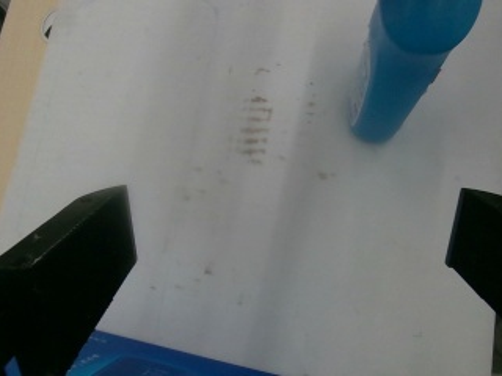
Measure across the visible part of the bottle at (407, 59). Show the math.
Real size: about 5.0 cm
Endpoints: (369, 32), (434, 79)
Size in pixels = sqrt((434 - 369)^2 + (79 - 32)^2) = 80 px
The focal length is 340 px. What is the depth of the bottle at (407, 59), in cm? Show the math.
Distance = focal length * real size / size in pixels = 340 * 5.0 / 80 = 21.2 cm
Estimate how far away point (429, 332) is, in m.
0.29
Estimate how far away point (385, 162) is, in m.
0.33
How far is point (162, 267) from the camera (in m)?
0.34
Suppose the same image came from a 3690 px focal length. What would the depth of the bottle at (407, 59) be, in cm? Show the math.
Distance = focal length * real size / size in pixels = 3690 * 5.0 / 80 = 230.6 cm
